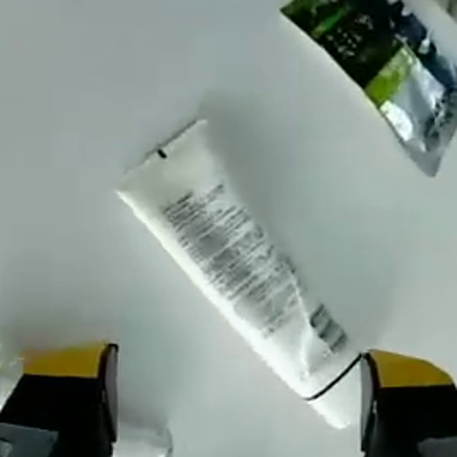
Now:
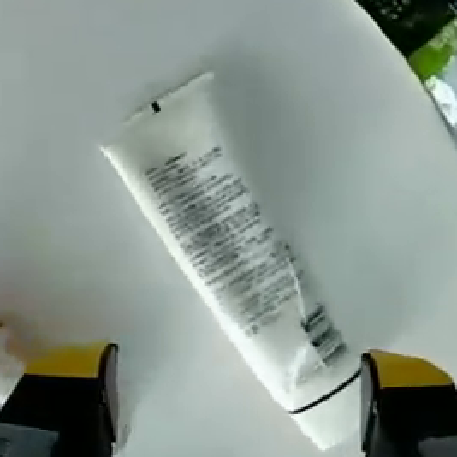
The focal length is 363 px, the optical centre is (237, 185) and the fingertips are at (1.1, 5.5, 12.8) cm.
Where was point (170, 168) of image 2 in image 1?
[182, 206]
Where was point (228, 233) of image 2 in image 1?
[239, 255]
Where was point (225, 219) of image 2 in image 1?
[235, 244]
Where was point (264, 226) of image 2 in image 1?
[268, 245]
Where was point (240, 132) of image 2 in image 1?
[235, 169]
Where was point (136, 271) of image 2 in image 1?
[158, 297]
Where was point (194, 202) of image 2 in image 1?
[207, 233]
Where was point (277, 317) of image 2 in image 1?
[288, 319]
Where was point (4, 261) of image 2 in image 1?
[28, 307]
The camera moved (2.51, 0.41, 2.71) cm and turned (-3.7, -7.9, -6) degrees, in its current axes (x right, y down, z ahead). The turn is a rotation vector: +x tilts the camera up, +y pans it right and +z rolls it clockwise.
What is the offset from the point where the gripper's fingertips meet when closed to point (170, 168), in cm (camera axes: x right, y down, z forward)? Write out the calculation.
In image 1: (182, 206)
Lens distortion: small
With the camera's turn undone = (182, 206) rotated by (3.7, 7.9, 6) degrees = (232, 179)
Parallax in x = 232 - 170 = 62 px
Pixels from centre = 232 - 237 = -5 px
Depth = (focal length · move right - pixels from centre · move ahead) / parallax = (363 · 2.51 - (-5) · 2.71) / 62 = (911.13 - (-13.55)) / 62 = 924.68 / 62 = 14.9 cm
Right of the camera = (x - centre x) · depth / focal length = (170 - 237) · 14.9 / 363 = -2.8 cm
Down from the camera = (y - centre y) · depth / focal length = (168 - 185) · 14.9 / 363 = -0.7 cm
Offset = (right, down, depth) - fingertips = (-2.8, -0.7, 14.9) - (1.1, 5.5, 12.8) = (-3.9, -6.2, 2.1) cm
Between the fingers? no
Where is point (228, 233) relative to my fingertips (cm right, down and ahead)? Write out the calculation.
In image 1: (239, 255)
Lens distortion: small
With the camera's turn undone = (239, 255) rotated by (3.7, 7.9, 6) degrees = (283, 234)
Parallax in x = 283 - 228 = 55 px
Pixels from centre = 283 - 237 = 46 px
Depth = (focal length · move right - pixels from centre · move ahead) / parallax = (363 · 2.51 - 46 · 2.71) / 55 = (911.13 - 124.66) / 55 = 786.47 / 55 = 14.3 cm
Right of the camera = (x - centre x) · depth / focal length = (228 - 237) · 14.3 / 363 = -0.4 cm
Down from the camera = (y - centre y) · depth / focal length = (233 - 185) · 14.3 / 363 = 1.9 cm
Offset = (right, down, depth) - fingertips = (-0.4, 1.9, 14.3) - (1.1, 5.5, 12.8) = (-1.5, -3.6, 1.5) cm
Between the fingers? no
